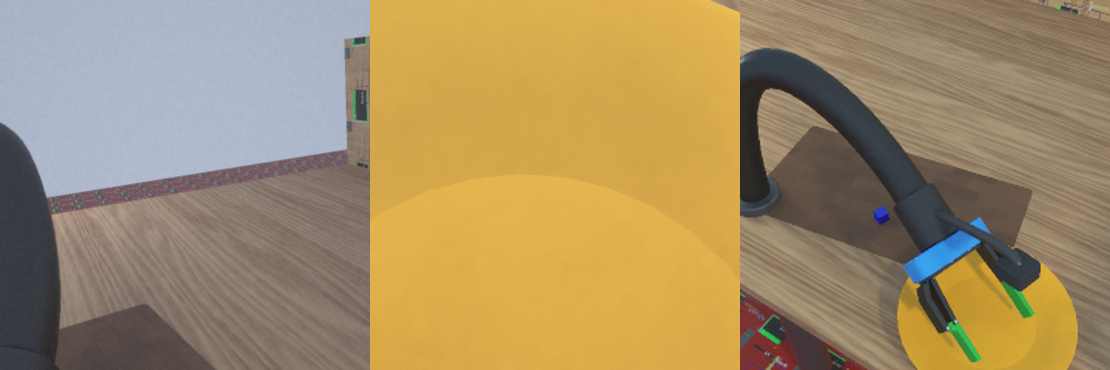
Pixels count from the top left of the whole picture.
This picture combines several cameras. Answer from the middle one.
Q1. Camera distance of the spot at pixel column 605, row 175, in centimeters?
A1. approx. 16.6cm

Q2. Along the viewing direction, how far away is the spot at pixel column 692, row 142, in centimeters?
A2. approx. 16.4cm

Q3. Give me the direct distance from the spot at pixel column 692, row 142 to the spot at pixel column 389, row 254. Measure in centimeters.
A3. approx. 9.1cm

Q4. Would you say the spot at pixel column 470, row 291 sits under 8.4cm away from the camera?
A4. no

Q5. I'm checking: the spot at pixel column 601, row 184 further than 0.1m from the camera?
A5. yes

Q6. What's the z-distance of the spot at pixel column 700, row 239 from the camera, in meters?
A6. approx. 0.164m

